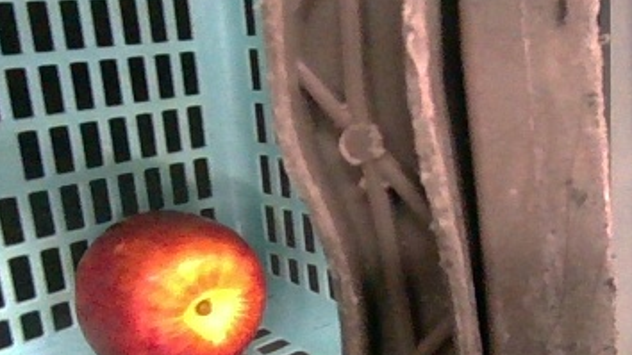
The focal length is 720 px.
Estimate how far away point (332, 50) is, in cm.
7.2
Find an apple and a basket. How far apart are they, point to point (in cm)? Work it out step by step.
Apple: at (170, 293), depth: about 28.5 cm
Basket: at (43, 57), depth: about 29.4 cm
Gap across the image: about 11.2 cm
Depth gap = 29.4 - 28.5 = 0.9 cm
Straight-line distance = sqrt(gap across the image^2 + depth gap^2) = sqrt(11.2^2 + 0.9^2) = 11.2 cm
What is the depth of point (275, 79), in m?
0.073
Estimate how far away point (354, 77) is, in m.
0.070
